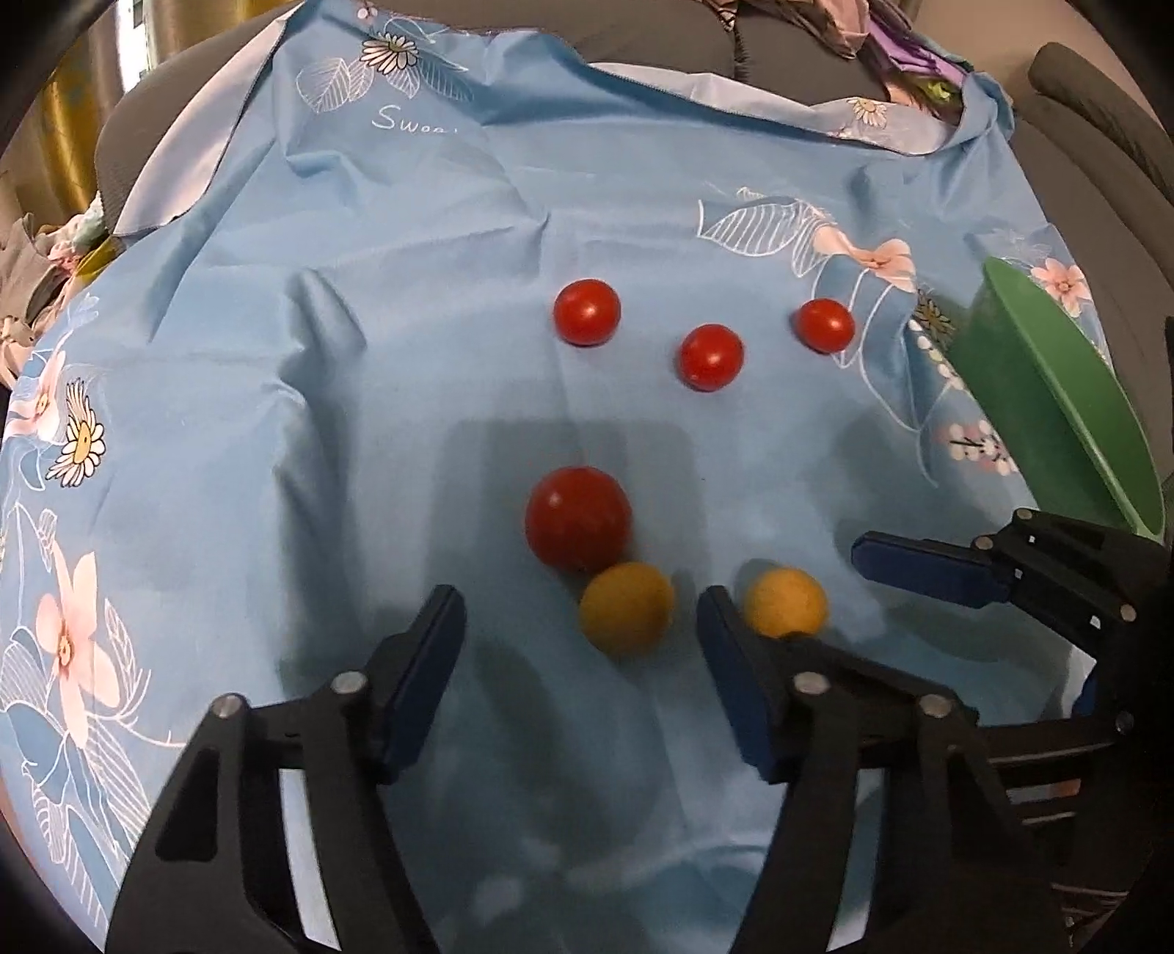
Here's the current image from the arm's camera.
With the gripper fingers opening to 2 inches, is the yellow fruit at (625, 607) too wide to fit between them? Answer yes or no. no
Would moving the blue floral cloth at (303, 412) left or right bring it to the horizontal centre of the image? right
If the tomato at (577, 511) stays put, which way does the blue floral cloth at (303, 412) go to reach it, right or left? right
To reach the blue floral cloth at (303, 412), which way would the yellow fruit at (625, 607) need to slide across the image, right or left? left
